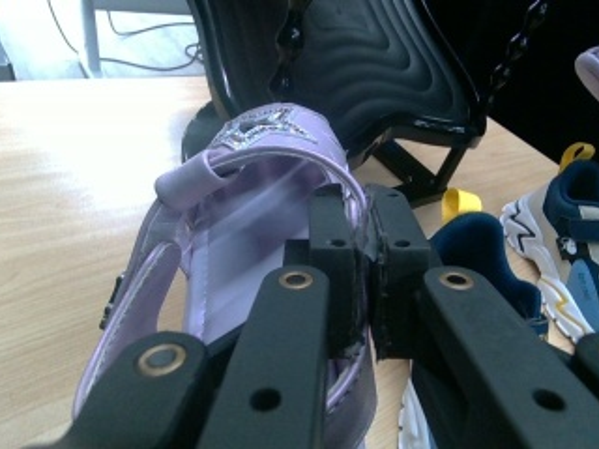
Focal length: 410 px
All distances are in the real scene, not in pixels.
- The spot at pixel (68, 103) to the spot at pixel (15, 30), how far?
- My estimate is 1.790 meters.
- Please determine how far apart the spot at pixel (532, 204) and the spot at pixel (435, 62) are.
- That's roughly 0.182 meters.
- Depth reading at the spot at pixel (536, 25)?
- About 0.336 meters from the camera.
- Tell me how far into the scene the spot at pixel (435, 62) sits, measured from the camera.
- About 0.409 meters from the camera.
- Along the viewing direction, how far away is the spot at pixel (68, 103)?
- Close to 0.436 meters.
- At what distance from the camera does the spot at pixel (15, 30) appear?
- About 1.786 meters from the camera.
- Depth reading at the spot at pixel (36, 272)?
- Maybe 0.288 meters.
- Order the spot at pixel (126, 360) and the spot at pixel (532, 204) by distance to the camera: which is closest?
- It looks like the spot at pixel (126, 360) is nearer.
